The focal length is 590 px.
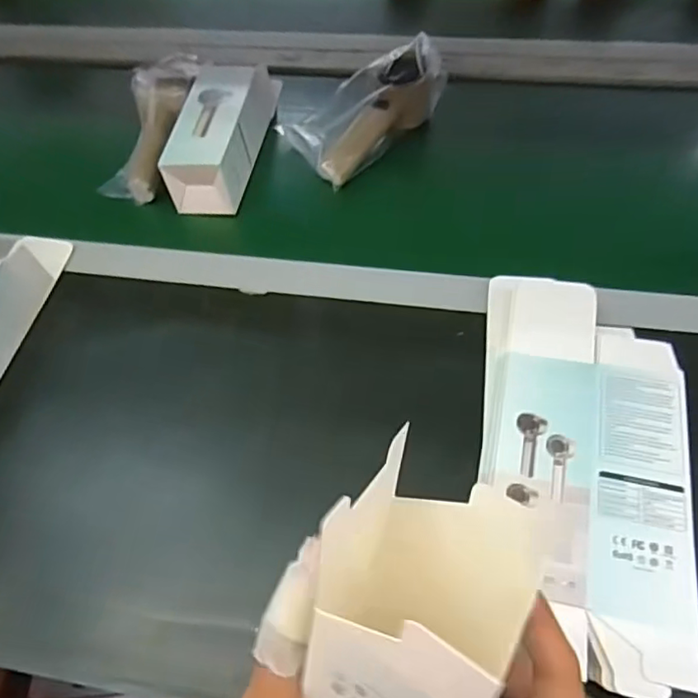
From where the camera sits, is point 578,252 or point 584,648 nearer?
point 584,648

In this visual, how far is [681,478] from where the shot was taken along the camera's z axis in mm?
361

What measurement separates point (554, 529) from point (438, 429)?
0.11 m

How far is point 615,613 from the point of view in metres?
0.33

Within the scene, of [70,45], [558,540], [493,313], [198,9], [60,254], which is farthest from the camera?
[198,9]

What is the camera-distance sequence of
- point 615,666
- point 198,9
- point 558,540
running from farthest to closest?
point 198,9 > point 558,540 > point 615,666

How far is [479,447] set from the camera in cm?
40.8

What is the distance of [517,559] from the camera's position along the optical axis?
13.46 inches

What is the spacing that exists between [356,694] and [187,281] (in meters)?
0.40

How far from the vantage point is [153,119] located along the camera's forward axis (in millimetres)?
582

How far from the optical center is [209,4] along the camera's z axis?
1504 millimetres

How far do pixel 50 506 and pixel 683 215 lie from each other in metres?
0.82

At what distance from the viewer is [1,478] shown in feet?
1.48

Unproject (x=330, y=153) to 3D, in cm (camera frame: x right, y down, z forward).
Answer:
(-1.8, -19.0, 57.3)

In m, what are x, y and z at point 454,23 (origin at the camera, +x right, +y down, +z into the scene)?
(0.151, -0.468, 0.848)

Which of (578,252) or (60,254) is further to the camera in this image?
(578,252)

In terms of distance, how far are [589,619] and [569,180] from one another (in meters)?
0.65

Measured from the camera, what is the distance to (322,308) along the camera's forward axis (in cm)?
48.9

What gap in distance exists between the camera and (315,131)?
601 millimetres

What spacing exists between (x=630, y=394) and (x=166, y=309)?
36.4 centimetres

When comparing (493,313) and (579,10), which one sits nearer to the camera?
(493,313)

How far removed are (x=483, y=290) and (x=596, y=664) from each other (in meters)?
0.28

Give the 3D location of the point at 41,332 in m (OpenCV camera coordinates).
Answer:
(-0.259, -0.014, 0.497)
